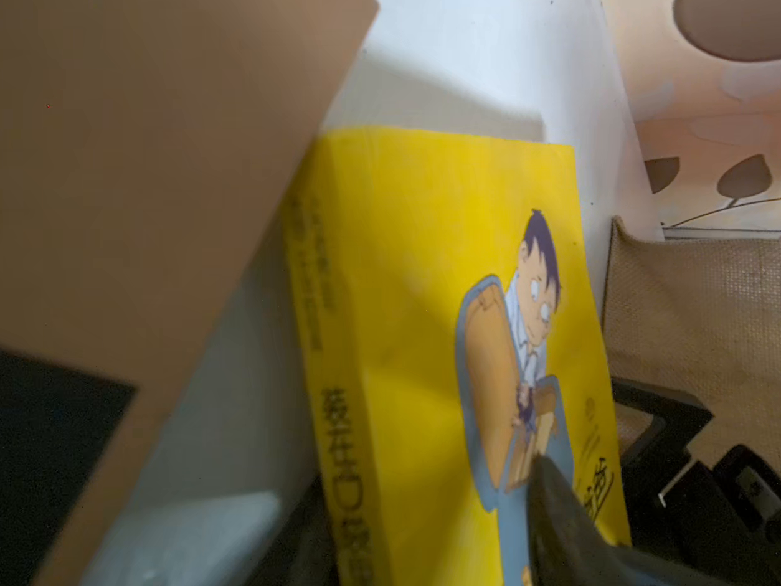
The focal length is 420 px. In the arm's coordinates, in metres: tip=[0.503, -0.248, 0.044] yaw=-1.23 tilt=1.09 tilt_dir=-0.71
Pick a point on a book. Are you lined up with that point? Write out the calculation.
Book: at (448, 319)
Where the gripper would land if lowered straight down: (440, 477)
Gap right in the picture ≈ -0.002 m
Gap up in the picture ≈ 0.035 m
Picture right, in the arm's axes = (cos(yaw), sin(yaw)) = (cos(-1.23), sin(-1.23)) = (0.334, -0.942)
Picture up, in the arm's axes = (-sin(yaw), cos(yaw)) = (0.942, 0.334)
Move = gap right × picture right + gap up × picture up = -0.002 × (0.334, -0.942) + 0.035 × (0.942, 0.334) = (0.032, 0.014) m
Target = tip + move = (0.503, -0.248) + (0.032, 0.014) = (0.535, -0.234) m
Distance to move = √(0.032² + 0.014²) = 0.035 m
Lined up (within 0.02 m)? 0.035 ≥ 0.02, so no
